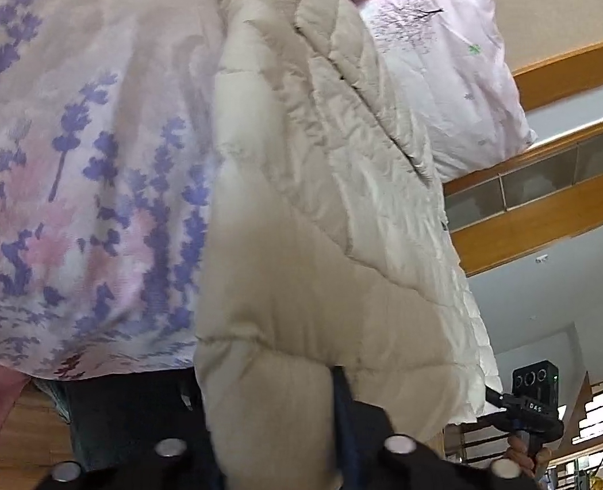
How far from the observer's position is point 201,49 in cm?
13.8

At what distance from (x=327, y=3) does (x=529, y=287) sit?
2.408 metres

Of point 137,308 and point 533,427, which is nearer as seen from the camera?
point 137,308

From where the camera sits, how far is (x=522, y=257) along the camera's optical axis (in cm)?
172.7

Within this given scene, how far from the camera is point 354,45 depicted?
30.6 centimetres

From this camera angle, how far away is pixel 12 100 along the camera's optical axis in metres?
0.058

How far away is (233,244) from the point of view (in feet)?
0.288

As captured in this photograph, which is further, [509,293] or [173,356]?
[509,293]

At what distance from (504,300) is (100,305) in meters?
2.649

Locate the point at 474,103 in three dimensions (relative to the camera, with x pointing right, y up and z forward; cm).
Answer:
(34.7, 29.3, 61.5)

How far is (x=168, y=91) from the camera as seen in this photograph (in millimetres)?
108

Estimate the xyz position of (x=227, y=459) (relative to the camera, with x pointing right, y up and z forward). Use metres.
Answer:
(-0.018, -0.051, 0.072)

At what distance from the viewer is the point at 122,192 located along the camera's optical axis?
78 millimetres

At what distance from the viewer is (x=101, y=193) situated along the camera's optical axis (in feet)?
0.238

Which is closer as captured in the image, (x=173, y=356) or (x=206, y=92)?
(x=173, y=356)

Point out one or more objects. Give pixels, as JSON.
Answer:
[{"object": "cream quilted puffer jacket", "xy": [335, 164]}]

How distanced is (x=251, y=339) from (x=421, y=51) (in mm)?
639

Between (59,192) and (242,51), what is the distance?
9.5 centimetres
